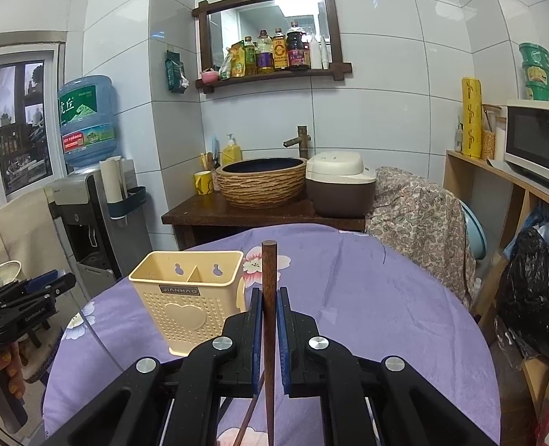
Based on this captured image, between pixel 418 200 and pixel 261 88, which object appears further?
pixel 261 88

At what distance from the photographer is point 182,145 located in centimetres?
107.8

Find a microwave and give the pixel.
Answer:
(541, 145)

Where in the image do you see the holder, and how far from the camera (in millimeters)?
(187,306), 272 millimeters

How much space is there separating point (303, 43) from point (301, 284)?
3.290 ft

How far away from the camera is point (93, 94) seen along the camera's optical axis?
2.238ft

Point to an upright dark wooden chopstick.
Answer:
[269,262]

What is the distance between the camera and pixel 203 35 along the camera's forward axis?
1.000 metres

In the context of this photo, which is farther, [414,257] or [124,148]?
[124,148]

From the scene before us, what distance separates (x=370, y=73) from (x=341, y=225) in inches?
30.39

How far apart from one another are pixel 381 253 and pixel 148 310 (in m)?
0.494

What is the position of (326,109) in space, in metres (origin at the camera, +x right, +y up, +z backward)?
(0.247, 0.540, -1.075)

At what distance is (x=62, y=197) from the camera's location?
0.761m

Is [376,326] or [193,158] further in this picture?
[193,158]

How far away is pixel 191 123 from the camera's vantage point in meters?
1.126

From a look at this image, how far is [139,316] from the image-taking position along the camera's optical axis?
1.324 ft

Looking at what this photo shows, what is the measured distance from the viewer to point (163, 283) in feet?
0.851

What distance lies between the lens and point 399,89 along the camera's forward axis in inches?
37.24

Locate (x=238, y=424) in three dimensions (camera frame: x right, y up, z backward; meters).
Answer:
(-0.042, -0.243, -0.223)

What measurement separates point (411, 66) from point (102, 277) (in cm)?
173.8
